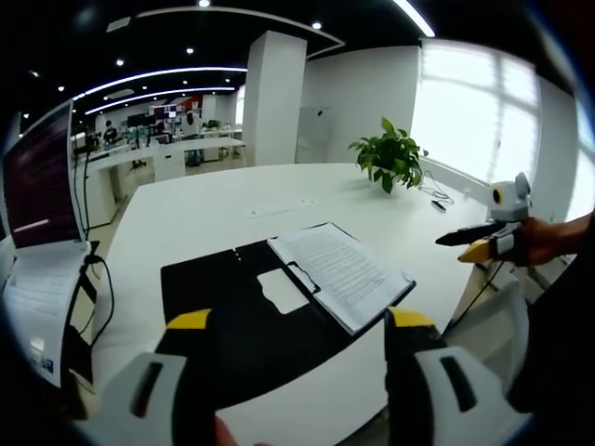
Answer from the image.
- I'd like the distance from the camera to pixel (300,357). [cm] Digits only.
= 23.9
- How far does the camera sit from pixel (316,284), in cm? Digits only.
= 36.2
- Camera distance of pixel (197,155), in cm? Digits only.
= 399.6
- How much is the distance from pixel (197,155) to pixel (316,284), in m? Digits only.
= 4.700
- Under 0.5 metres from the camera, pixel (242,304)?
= yes
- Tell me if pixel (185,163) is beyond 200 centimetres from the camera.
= yes
